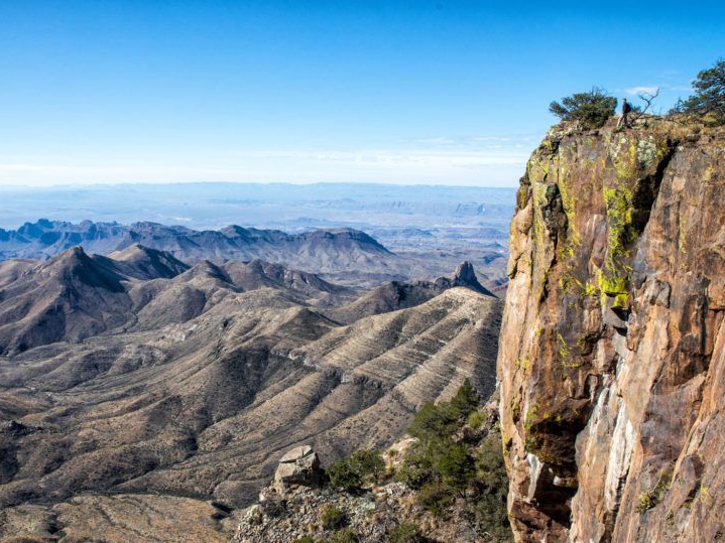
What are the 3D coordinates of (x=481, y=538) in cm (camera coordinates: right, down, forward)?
(821, 1870, 3895)

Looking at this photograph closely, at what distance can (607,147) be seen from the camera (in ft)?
82.6

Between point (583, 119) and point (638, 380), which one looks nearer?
point (638, 380)

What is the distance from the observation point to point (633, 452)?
22.5 m

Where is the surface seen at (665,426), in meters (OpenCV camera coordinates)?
(11.07, 5.73, 21.08)

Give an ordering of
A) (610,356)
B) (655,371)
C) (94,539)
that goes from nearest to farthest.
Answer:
1. (655,371)
2. (610,356)
3. (94,539)

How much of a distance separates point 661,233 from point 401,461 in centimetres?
3801

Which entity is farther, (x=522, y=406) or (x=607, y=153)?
(x=522, y=406)

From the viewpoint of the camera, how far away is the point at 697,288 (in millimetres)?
20493

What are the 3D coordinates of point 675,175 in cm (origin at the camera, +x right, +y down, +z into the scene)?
(1214, -375, 2242)

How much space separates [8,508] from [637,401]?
77506 millimetres

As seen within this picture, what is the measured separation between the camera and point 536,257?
29.5 meters

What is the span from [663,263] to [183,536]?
56829 millimetres

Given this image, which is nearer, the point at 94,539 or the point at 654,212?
the point at 654,212

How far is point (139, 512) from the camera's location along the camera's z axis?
218 feet

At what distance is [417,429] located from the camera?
54.3 meters

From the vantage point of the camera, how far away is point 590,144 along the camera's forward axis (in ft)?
85.3

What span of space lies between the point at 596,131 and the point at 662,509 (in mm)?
16391

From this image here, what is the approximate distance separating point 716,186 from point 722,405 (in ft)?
25.1

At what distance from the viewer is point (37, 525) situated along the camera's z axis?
60850 millimetres

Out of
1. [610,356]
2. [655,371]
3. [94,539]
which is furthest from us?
[94,539]

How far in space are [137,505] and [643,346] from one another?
67.5m

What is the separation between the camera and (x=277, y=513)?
46.7 meters
